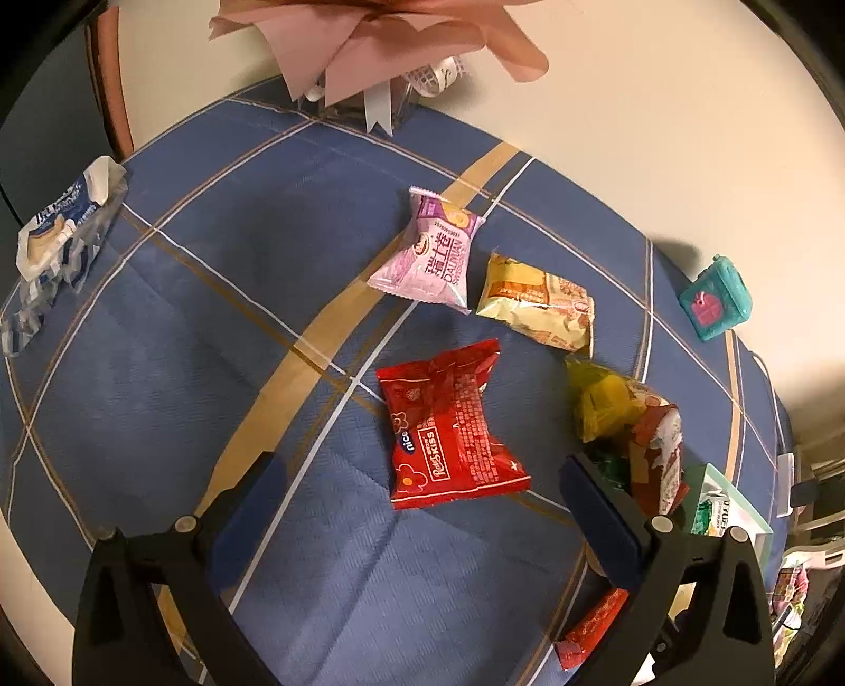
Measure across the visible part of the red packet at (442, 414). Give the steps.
True size ≈ 7.7 cm
Edge pixels: (430, 360), (462, 498)
Apparent size = √((462 − 430)² + (498 − 360)²) = 142 px
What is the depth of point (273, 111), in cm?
29.2
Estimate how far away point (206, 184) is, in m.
0.224
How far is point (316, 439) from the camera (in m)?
0.171
